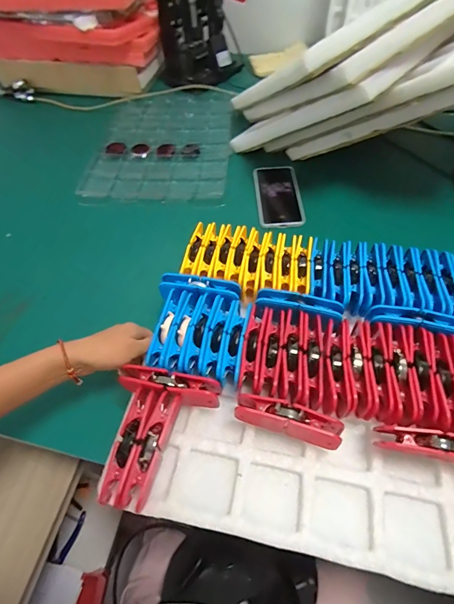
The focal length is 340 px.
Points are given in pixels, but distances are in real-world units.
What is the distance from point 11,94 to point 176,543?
1147mm

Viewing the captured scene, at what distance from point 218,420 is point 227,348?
89 millimetres

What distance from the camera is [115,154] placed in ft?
2.46

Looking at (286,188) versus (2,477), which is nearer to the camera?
(2,477)

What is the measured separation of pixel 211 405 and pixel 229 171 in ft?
1.63

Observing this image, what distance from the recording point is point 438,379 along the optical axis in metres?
0.36

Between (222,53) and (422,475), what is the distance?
1.06 m

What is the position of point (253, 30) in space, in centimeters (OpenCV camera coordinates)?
(8.1, -84.1, 104.7)

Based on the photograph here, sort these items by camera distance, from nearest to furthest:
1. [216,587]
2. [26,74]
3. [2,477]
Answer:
[216,587], [2,477], [26,74]

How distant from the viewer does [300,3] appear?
1002 mm

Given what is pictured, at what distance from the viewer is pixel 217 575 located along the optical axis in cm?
41.4

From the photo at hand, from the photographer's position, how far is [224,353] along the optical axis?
389 millimetres

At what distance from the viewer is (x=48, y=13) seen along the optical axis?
82.9 cm

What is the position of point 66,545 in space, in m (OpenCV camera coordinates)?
(-0.313, 0.477, 0.660)

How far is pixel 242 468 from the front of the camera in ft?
1.19

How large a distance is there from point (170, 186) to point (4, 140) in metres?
0.64

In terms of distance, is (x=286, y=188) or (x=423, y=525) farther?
(x=286, y=188)

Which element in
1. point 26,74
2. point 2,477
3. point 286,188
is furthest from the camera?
point 26,74

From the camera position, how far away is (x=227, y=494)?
14.01 inches

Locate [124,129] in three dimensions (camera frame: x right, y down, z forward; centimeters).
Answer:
(-26.3, -44.3, 86.6)

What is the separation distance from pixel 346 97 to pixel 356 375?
40.3 cm

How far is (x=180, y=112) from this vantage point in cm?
87.2

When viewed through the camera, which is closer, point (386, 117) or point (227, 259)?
point (227, 259)
